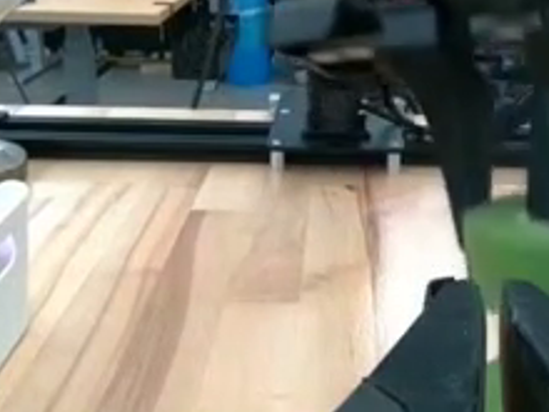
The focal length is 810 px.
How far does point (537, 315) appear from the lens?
88 mm

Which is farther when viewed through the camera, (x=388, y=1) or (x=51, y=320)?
(x=51, y=320)

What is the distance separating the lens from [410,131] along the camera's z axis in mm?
761

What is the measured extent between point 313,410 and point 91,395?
0.365ft

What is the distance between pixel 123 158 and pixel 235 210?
16.9cm

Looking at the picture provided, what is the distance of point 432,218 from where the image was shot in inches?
25.03

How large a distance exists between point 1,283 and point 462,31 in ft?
0.934

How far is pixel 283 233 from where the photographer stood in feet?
2.015

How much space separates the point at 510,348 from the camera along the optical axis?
0.094 metres

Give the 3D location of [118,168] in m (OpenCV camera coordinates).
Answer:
(-0.134, -0.034, 0.753)

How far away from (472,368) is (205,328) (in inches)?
16.42

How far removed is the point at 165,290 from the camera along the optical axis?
20.99 inches

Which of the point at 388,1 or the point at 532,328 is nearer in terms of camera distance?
the point at 532,328

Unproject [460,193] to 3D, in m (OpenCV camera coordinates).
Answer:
(0.064, -0.004, 0.273)

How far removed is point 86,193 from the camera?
2.277ft

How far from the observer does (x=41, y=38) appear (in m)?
2.149

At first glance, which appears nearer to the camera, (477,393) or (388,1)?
(477,393)

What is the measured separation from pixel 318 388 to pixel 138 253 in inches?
8.30

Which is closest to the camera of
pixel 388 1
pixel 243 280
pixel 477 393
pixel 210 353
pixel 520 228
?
pixel 477 393

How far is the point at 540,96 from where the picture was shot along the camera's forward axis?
263 mm

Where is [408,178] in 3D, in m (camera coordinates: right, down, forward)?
(0.122, -0.025, 0.725)

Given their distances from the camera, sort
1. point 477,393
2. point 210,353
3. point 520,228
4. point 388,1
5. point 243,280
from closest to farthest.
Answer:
point 477,393 → point 520,228 → point 388,1 → point 210,353 → point 243,280

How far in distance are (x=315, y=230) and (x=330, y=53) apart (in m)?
0.301
